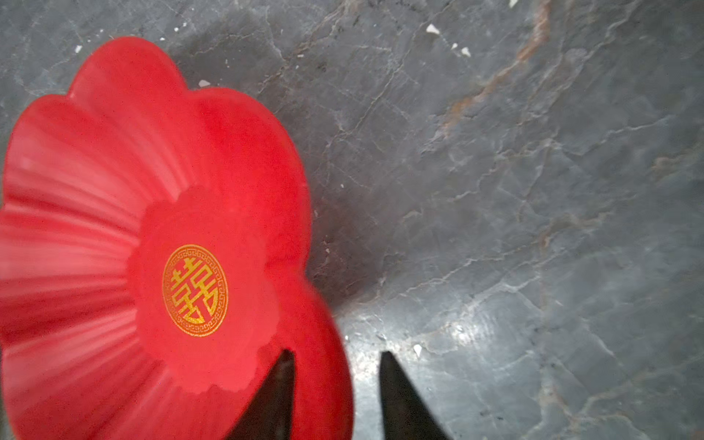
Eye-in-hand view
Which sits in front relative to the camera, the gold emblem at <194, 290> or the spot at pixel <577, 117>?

The spot at pixel <577, 117>

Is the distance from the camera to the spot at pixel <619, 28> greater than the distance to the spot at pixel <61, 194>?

No

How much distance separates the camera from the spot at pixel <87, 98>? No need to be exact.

Approximately 0.15 metres

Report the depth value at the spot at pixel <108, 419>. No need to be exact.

Approximately 0.16 metres

